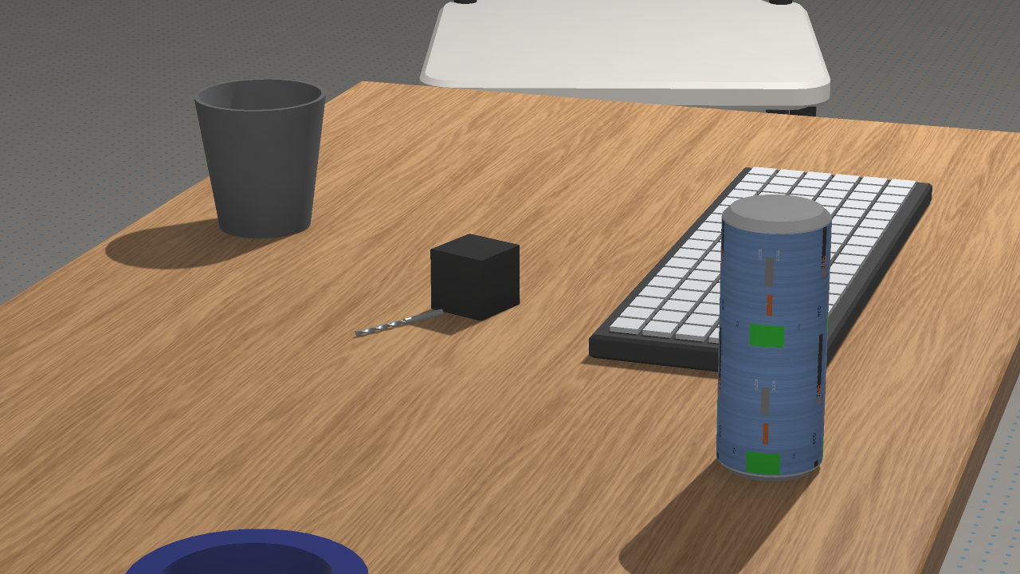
The cube at pixel column 475, row 277 nearer to the lens than the can at pixel column 773, row 336? Return a boolean. Answer: false
What's the spatial distance between the spot at column 700, row 395 and the cup at pixel column 262, row 153? No need to be exact. Write numbers in words. Answer: thirty-eight centimetres
Check whether the distance from the camera to the spot at column 836, row 345 is below 200 centimetres. Return a boolean. Answer: true
